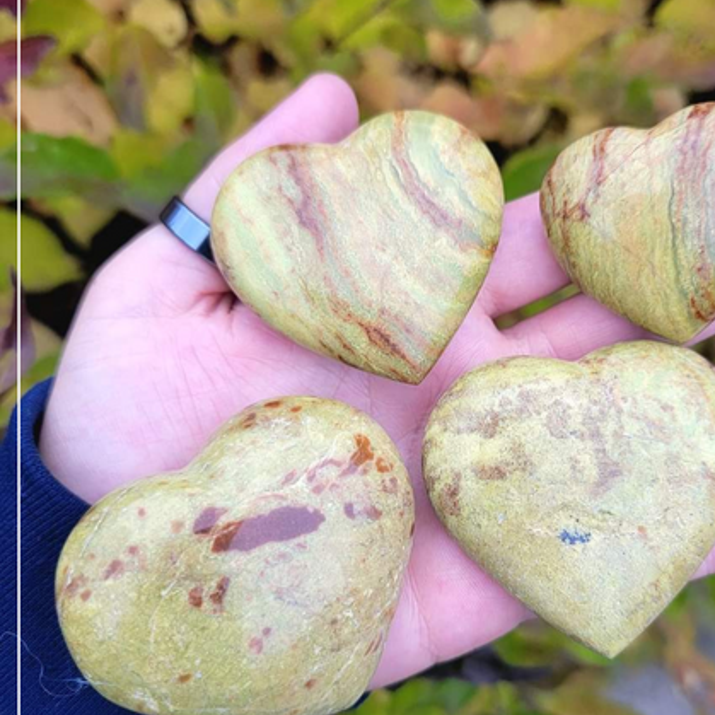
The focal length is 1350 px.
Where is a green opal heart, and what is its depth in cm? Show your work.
Position in the image: (244, 572)
Edge pixels: (87, 678), (401, 466)
Size in the image = sqrt((401 - 87)^2 + (678 - 466)^2) = 379 px
True size ≈ 7.0 cm
Distance from the camera = focal length * true size / size in the image = 1350 * 7.0 / 379 = 24.9 cm
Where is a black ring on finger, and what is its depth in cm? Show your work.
Position in the image: (188, 227)
Edge pixels: (168, 202), (214, 261)
Size in the image = sqrt((214 - 168)^2 + (261 - 202)^2) = 75 px
True size ≈ 1.6 cm
Distance from the camera = focal length * true size / size in the image = 1350 * 1.6 / 75 = 28.8 cm
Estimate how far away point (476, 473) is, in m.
0.263
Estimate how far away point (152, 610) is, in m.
0.246
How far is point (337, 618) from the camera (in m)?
0.250
